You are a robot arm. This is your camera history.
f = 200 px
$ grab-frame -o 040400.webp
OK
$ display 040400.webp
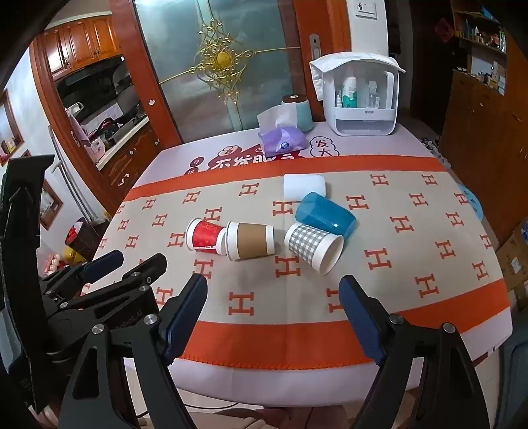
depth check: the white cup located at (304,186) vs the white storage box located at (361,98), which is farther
I think the white storage box.
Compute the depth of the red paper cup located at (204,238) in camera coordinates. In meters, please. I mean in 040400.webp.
I'd say 0.382 metres.
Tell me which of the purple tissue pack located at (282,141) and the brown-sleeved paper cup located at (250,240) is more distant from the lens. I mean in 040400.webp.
The purple tissue pack is deeper.
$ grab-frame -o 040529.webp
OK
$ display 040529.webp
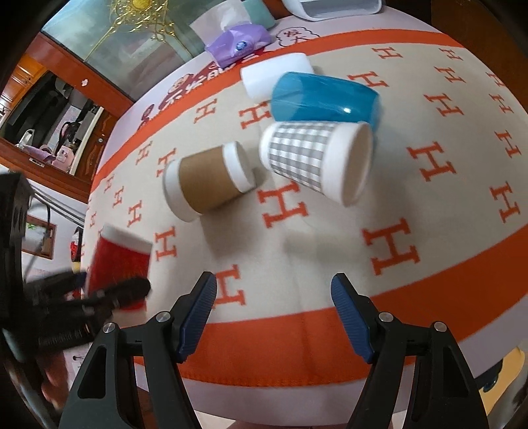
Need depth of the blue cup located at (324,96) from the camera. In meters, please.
About 0.164 metres.
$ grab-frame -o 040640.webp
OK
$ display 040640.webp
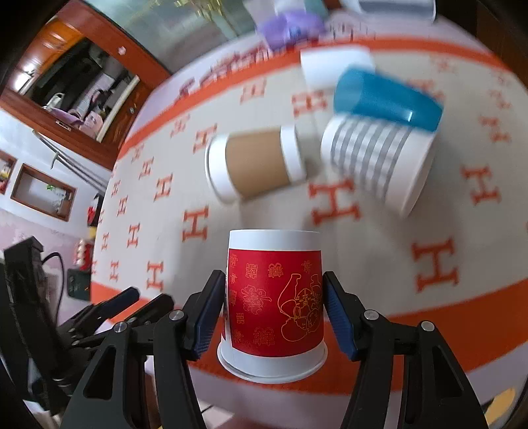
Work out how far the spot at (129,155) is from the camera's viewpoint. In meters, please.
Looks like 0.442 metres.
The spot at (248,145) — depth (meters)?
Around 0.173 metres.
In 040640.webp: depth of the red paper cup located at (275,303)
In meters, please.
It's roughly 0.090 metres from the lens.
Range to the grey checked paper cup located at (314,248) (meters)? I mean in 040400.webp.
Roughly 0.322 metres from the viewpoint.
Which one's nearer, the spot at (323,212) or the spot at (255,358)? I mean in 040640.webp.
Going with the spot at (255,358).
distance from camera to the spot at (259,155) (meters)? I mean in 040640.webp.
Estimated at 0.171 metres.
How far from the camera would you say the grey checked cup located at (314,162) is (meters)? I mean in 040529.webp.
About 0.144 metres.
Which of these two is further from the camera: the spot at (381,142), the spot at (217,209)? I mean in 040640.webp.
The spot at (217,209).
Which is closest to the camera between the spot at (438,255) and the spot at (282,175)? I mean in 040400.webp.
The nearer one is the spot at (438,255).
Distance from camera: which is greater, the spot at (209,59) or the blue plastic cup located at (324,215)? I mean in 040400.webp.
The spot at (209,59) sits farther back.
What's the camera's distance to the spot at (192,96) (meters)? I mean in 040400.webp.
Maybe 0.707 metres.
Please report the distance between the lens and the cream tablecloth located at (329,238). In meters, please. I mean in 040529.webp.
0.184 metres, roughly.
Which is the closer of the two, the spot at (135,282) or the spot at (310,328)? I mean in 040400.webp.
That's the spot at (135,282).
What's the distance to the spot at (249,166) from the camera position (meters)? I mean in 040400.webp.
Close to 0.611 metres.
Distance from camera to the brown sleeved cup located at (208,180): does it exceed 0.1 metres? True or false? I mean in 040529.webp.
True.
